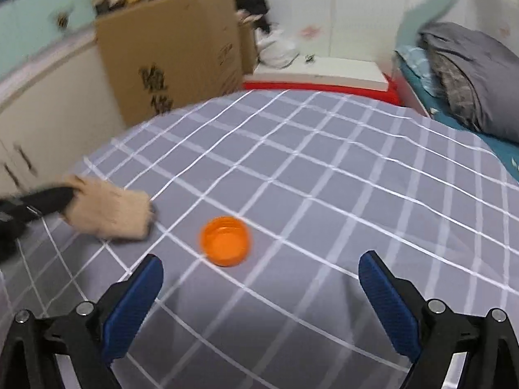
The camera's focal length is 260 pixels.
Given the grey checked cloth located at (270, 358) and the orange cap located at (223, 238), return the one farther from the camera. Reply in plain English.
the orange cap
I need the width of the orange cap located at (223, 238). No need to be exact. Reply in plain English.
Just about 3 centimetres.
